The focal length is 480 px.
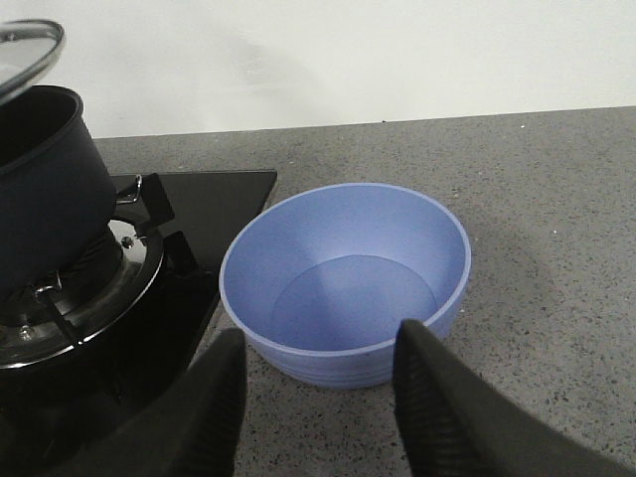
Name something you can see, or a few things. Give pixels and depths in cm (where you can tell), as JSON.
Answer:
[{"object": "pot", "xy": [40, 190], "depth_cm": 30.5}, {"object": "glass lid", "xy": [29, 45]}, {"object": "light-blue bowl", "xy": [348, 279], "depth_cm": 35.7}]

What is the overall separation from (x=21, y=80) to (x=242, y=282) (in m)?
0.165

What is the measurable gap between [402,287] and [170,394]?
273 mm

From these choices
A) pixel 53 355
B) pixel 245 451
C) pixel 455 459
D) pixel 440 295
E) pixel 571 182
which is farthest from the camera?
pixel 571 182

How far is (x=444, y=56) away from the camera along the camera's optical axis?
1.705 ft

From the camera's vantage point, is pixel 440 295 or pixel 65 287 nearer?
pixel 440 295

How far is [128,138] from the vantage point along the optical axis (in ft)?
2.119

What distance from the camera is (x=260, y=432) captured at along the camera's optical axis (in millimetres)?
288

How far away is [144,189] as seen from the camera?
1.376 ft

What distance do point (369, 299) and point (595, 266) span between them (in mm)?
161

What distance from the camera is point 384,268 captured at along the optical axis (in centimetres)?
35.9

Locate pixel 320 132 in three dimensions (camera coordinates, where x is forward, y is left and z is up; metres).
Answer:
(0.574, 0.002, 0.113)

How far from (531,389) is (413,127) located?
33.5cm

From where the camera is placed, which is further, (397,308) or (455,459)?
(397,308)

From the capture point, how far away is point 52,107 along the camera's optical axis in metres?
0.370

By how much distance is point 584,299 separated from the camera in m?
0.323

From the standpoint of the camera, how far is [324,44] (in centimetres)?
53.1

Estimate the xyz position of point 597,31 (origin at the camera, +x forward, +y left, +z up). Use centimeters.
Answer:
(48.2, -27.1, 19.3)
